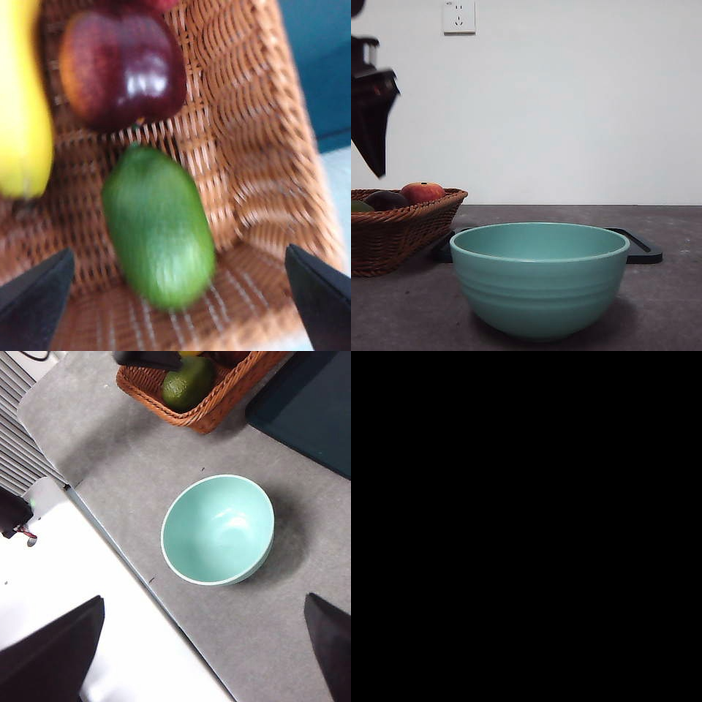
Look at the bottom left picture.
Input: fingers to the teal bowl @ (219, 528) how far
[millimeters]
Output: approx. 257 mm
